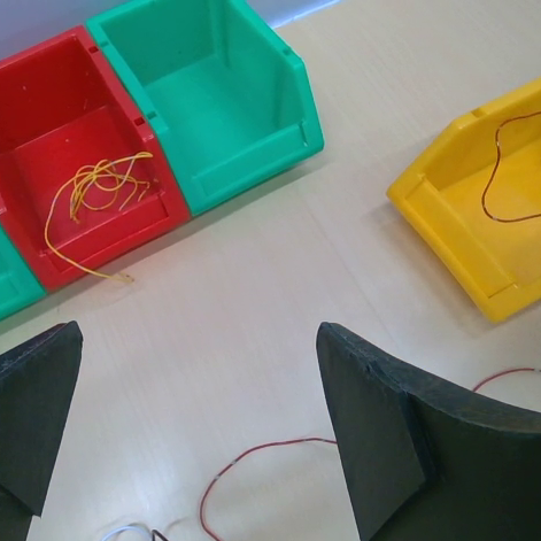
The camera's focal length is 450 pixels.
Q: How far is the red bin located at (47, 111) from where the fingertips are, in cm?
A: roughly 33.5 cm
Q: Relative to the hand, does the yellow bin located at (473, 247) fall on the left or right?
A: Looks like right.
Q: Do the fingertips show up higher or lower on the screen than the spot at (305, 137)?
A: In the picture, the fingertips appear lower than the spot at (305, 137).
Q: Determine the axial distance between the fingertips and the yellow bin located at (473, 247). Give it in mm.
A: 121 mm from the fingertips.
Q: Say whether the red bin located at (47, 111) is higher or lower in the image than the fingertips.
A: The red bin located at (47, 111) is higher in the image.
